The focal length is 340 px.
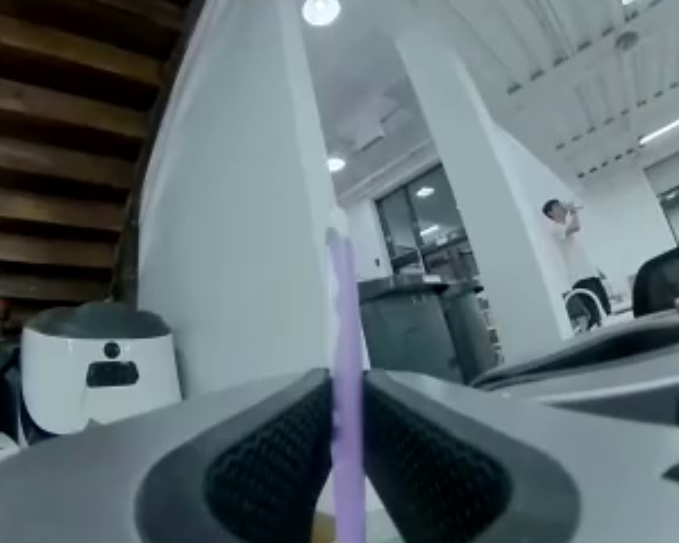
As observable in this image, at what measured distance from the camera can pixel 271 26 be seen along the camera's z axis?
938mm

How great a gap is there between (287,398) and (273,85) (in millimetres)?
1018

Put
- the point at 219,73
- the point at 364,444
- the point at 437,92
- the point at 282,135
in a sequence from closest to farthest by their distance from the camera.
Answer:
the point at 364,444 < the point at 282,135 < the point at 219,73 < the point at 437,92

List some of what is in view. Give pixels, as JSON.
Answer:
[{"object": "purple toothbrush", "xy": [339, 332]}]

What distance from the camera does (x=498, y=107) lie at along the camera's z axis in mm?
2704

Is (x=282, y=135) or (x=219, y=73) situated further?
(x=219, y=73)

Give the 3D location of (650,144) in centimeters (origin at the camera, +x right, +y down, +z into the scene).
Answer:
(434.2, -155.1, 356.1)

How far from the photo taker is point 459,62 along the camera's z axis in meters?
1.440

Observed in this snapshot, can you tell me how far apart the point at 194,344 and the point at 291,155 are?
84.9 centimetres

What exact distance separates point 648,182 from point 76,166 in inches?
240.89

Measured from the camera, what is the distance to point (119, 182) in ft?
4.834

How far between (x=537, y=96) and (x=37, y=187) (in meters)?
3.608

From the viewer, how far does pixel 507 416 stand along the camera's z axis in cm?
7.4

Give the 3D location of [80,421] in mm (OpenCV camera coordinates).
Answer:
(-726, 459, 831)

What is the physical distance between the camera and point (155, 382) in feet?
3.396

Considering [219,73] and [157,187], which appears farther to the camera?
[157,187]

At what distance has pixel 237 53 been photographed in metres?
1.116

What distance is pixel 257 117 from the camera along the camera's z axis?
96.7cm
